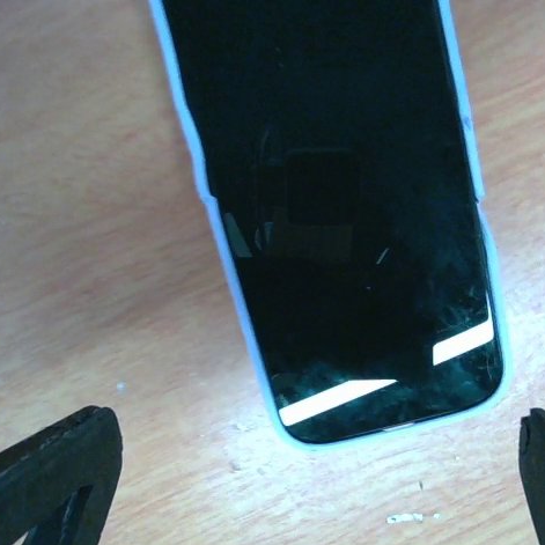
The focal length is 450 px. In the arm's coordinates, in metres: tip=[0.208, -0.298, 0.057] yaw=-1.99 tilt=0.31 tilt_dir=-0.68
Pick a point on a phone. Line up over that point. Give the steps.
Phone: at (324, 110)
Going straight down, the gripper lands at: (309, 364)
Gap right in the image ≈ 0.004 m
Gap up in the image ≈ 0.074 m
Image right, in the arm's axes = (cos(yaw), sin(yaw)) = (cos(-1.99), sin(-1.99)) = (-0.407, -0.913)
Image up, in the arm's axes = (-sin(yaw), cos(yaw)) = (0.913, -0.407)
Move = gap right × image right + gap up × image up = 0.004 × (-0.407, -0.913) + 0.074 × (0.913, -0.407) = (0.066, -0.034) m
Goal = tip + move = (0.208, -0.298) + (0.066, -0.034) = (0.274, -0.332) m
Length of the move = √(0.066² + (-0.034)²) = 0.074 m
Already lined up (within 0.02 m)? 0.074 ≥ 0.02, so no
